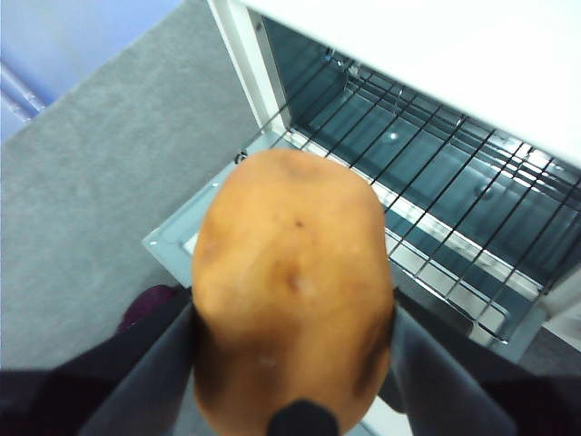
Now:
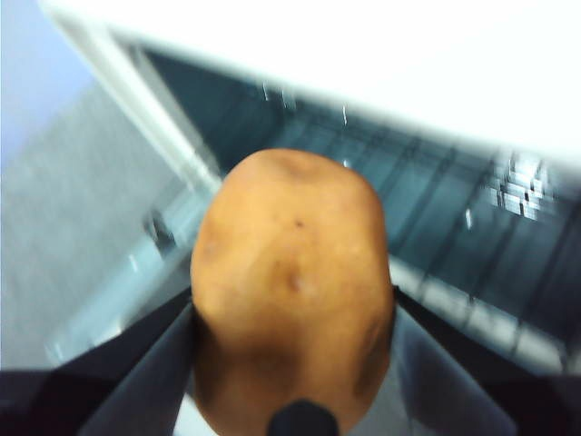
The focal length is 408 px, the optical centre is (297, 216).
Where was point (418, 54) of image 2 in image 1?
[496, 78]
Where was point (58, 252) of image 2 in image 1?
[131, 172]
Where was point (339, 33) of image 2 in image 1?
[443, 52]
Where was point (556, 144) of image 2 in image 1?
[568, 148]
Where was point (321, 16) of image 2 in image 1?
[431, 37]
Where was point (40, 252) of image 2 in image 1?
[114, 170]
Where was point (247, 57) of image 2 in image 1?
[376, 57]
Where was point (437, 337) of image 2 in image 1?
on the gripper
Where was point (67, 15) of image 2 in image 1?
out of view
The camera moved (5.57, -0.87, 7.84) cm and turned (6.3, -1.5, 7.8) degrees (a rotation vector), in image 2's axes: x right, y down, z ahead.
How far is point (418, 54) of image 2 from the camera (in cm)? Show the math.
In image 1: (496, 78)
Lens distortion: small
Corrected for the turn = (496, 78) rotated by (-6.3, 1.5, -7.8) degrees = (485, 99)
Parallax in x = 485 - 418 = 67 px
Pixels from centre = 485 - 297 = 188 px
Depth = (focal length * move right - pixels from centre * move ahead) / parallax = (408 * 5.57 - 188 * 7.84) / 67 = (2272.56 - 1473.92) / 67 = 798.64 / 67 = 11.9 cm
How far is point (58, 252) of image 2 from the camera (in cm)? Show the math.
In image 1: (131, 172)
Lens distortion: small
Corrected for the turn = (131, 172) rotated by (-6.3, 1.5, -7.8) degrees = (142, 239)
Parallax in x = 142 - 58 = 84 px
Pixels from centre = 142 - 297 = -155 px
Depth = (focal length * move right - pixels from centre * move ahead) / parallax = (408 * 5.57 - (-155) * 7.84) / 84 = (2272.56 - (-1215.2)) / 84 = 3487.76 / 84 = 41.5 cm
